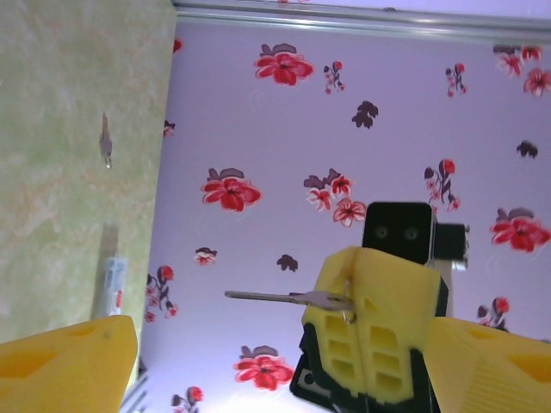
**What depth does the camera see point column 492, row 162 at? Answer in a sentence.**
The z-distance from the camera to point column 492, row 162 is 67.2 cm.

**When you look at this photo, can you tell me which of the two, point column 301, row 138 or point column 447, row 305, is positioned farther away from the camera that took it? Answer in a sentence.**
Comparing how far point column 301, row 138 and point column 447, row 305 are from the camera, the farther is point column 301, row 138.

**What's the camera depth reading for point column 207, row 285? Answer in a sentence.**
The camera is separated from point column 207, row 285 by 67.4 cm.

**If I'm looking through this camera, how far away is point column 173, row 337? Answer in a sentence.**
From the lens, point column 173, row 337 is about 67.0 cm away.

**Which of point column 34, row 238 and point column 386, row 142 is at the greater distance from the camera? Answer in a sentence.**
Looking at point column 34, row 238 and point column 386, row 142, the one further back is point column 386, row 142.

